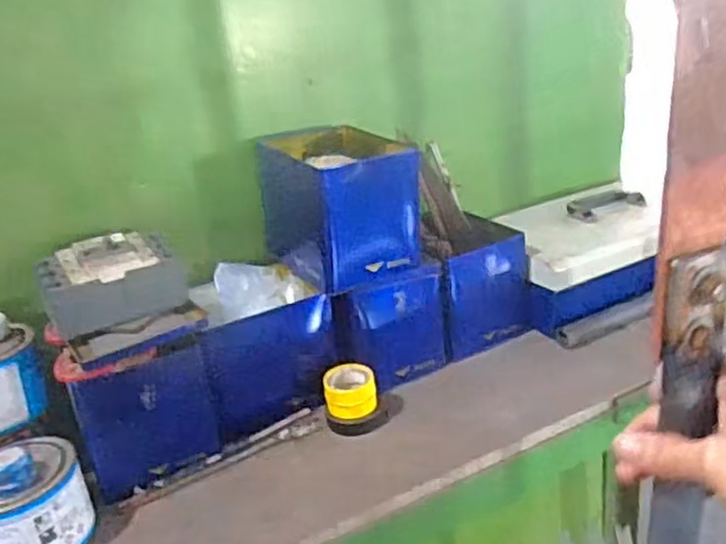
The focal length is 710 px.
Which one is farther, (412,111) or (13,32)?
(412,111)

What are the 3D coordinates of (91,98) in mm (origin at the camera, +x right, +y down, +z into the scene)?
(-294, -188, 773)

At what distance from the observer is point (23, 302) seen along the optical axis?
0.797 metres

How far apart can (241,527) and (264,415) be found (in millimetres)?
134

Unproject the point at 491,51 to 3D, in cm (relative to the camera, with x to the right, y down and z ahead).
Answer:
(18.0, -30.8, 99.3)

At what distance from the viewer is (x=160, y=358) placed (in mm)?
719

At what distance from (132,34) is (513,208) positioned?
23.30 inches

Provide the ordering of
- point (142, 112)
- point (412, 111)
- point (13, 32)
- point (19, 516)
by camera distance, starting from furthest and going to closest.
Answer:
1. point (412, 111)
2. point (142, 112)
3. point (13, 32)
4. point (19, 516)

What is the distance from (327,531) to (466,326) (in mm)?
332

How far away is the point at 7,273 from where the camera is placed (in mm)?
786

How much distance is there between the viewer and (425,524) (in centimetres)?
128.4

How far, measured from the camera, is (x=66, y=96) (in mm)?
761

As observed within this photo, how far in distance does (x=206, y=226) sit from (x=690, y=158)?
667 mm

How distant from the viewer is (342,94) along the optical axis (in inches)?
35.92

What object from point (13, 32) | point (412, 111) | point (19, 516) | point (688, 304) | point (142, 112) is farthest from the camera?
point (412, 111)

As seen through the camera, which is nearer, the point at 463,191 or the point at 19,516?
the point at 19,516

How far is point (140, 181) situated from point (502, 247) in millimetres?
445

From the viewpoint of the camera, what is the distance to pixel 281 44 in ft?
2.808

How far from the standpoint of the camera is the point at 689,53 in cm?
28.2

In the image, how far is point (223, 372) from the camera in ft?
2.500

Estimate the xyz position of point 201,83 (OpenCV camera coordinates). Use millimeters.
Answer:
(-189, -220, 833)

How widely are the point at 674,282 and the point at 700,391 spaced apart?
57 millimetres

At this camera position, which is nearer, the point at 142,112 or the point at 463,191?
the point at 142,112
